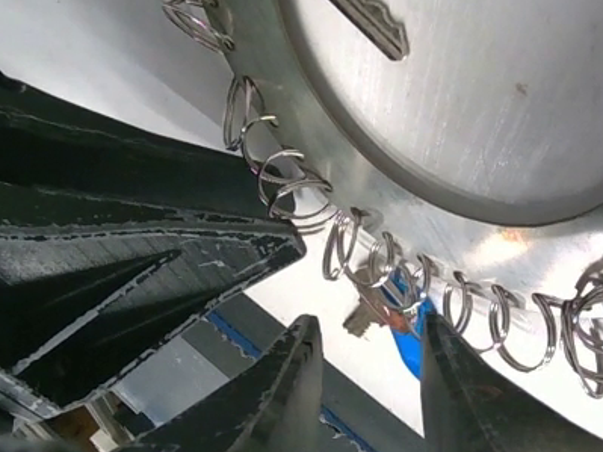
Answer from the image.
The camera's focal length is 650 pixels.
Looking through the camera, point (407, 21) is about 5.1 inches away.
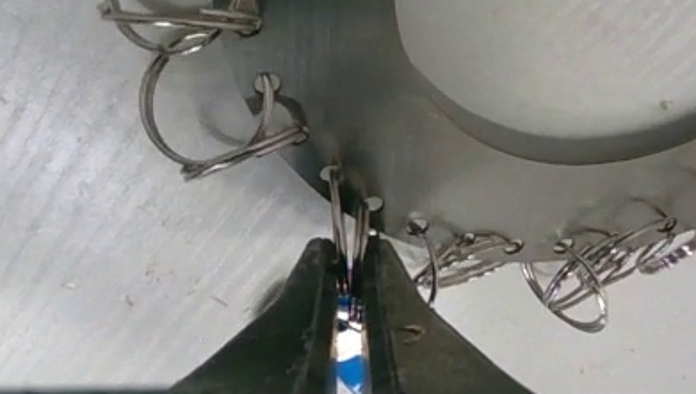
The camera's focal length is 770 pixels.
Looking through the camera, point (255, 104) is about 5.1 inches away.
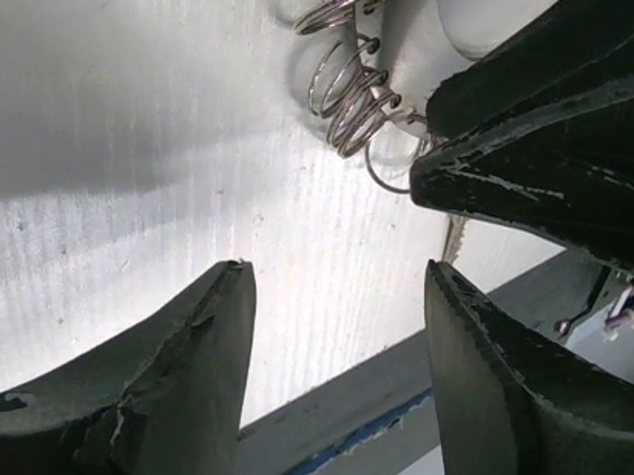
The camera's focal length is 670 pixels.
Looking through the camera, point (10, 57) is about 4.9 inches away.
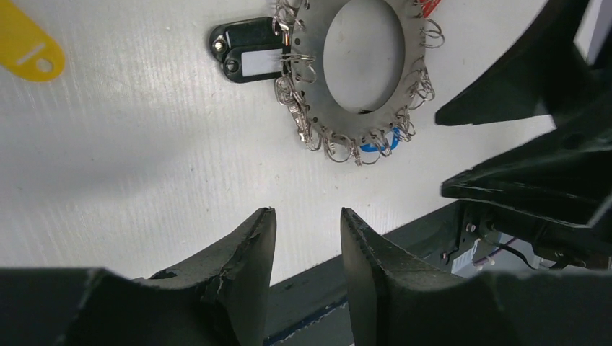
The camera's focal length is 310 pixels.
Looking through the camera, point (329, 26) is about 9.1 inches away.
